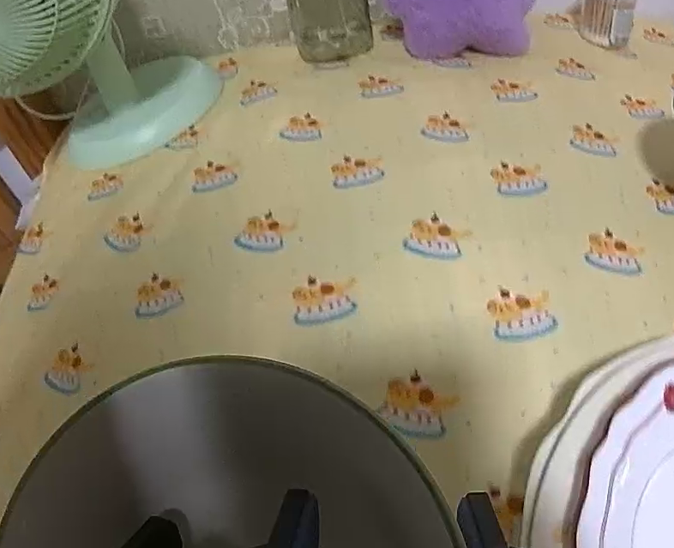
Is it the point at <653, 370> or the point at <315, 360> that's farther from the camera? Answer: point at <315, 360>
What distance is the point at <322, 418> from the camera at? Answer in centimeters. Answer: 11.8
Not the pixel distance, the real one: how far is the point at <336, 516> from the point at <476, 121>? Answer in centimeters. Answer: 35.6
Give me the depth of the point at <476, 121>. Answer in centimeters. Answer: 40.5
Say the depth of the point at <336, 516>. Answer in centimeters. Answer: 12.1
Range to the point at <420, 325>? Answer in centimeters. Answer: 29.4
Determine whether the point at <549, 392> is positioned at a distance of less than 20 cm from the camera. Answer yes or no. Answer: no
